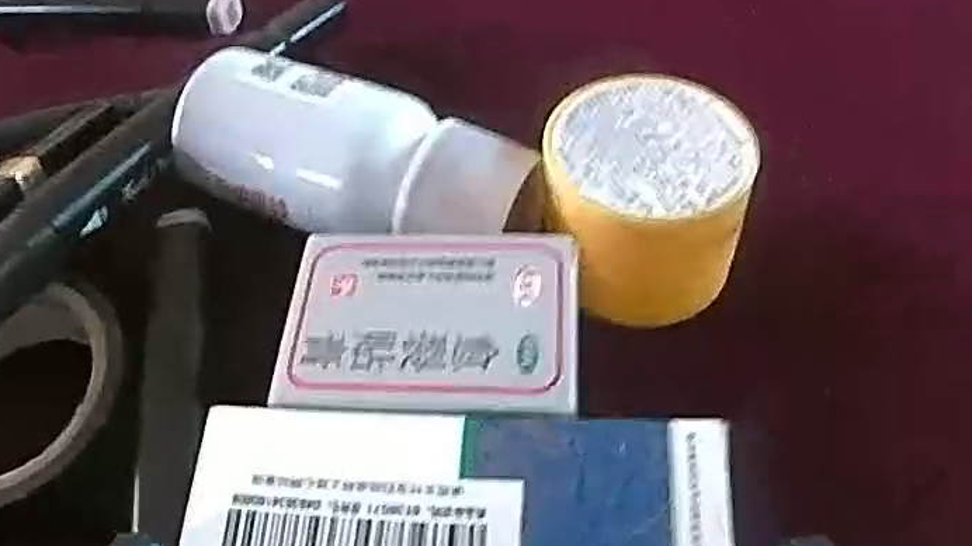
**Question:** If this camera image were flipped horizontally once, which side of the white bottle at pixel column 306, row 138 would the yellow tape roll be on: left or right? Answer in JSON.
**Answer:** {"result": "left"}

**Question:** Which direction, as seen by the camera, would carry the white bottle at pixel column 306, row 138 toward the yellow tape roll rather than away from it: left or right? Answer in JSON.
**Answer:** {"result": "right"}

